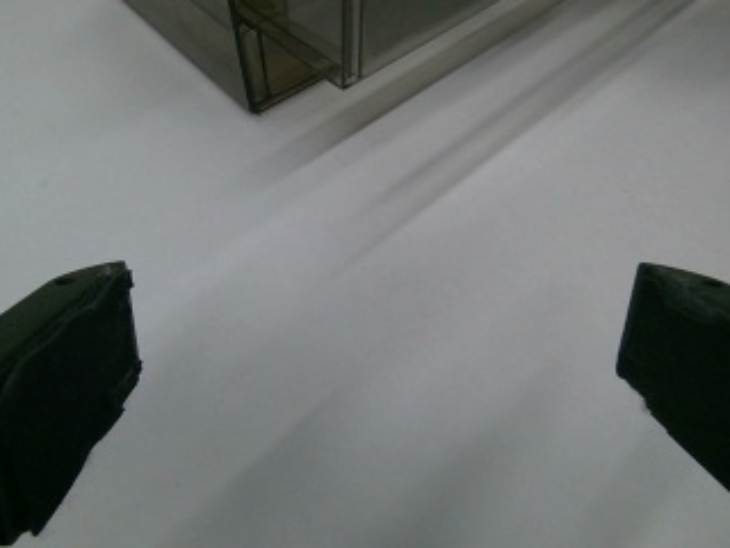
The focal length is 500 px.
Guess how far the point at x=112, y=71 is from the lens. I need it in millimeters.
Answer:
209
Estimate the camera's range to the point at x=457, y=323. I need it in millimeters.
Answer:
149
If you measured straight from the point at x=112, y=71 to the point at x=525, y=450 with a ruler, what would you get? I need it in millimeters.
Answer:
217
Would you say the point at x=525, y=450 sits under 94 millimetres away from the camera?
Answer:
no
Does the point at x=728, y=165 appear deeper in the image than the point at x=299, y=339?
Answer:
yes
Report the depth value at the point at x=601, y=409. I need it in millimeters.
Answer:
136
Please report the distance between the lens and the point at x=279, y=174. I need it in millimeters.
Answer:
179
